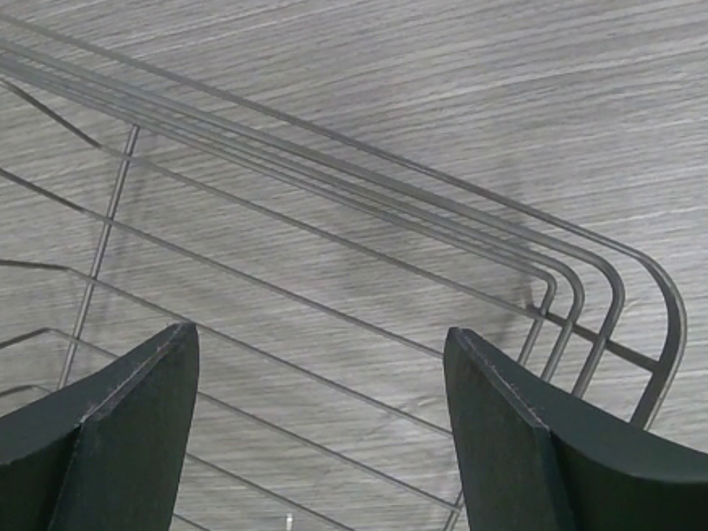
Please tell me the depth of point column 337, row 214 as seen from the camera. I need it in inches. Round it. 11 inches
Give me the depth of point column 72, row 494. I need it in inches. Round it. 3 inches
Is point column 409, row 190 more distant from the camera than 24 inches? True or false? false
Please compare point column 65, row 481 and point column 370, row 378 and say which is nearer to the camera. point column 65, row 481
